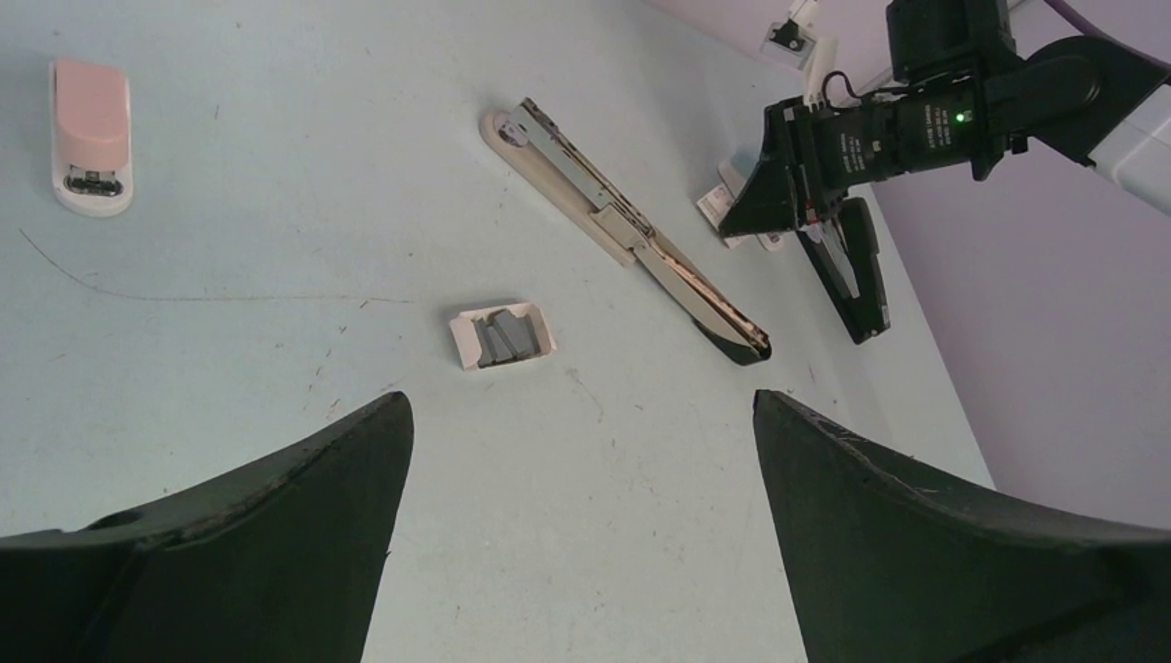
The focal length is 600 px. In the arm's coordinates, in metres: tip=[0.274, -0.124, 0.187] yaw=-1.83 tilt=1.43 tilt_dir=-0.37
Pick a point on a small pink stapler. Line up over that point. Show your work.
Small pink stapler: at (87, 86)
Spot straight below the gripper: (364, 526)
Gap right in the image ≈ -0.155 m
Gap up in the image ≈ 0.155 m
Image right, in the arm's axes = (cos(yaw), sin(yaw)) = (cos(-1.83), sin(-1.83)) = (-0.256, -0.967)
Image up, in the arm's axes = (-sin(yaw), cos(yaw)) = (0.967, -0.256)
Move = gap right × image right + gap up × image up = -0.155 × (-0.256, -0.967) + 0.155 × (0.967, -0.256) = (0.190, 0.110) m
Target = tip + move = (0.274, -0.124) + (0.190, 0.110) = (0.464, -0.014) m
Length of the move = √(0.190² + 0.110²) = 0.220 m
Lined up before the move (within 0.02 m)? 0.220 ≥ 0.02, so no
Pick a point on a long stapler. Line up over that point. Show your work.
Long stapler: at (522, 134)
Spot straight below the gripper: (364, 526)
Gap right in the image ≈ 0.056 m
Gap up in the image ≈ 0.271 m
Image right, in the arm's axes = (cos(yaw), sin(yaw)) = (cos(-1.83), sin(-1.83)) = (-0.256, -0.967)
Image up, in the arm's axes = (-sin(yaw), cos(yaw)) = (0.967, -0.256)
Move = gap right × image right + gap up × image up = 0.056 × (-0.256, -0.967) + 0.271 × (0.967, -0.256) = (0.248, -0.124) m
Target = tip + move = (0.274, -0.124) + (0.248, -0.124) = (0.522, -0.248) m
Length of the move = √(0.248² + (-0.124)²) = 0.277 m
Lined up before the move (within 0.02 m)? 0.277 ≥ 0.02, so no
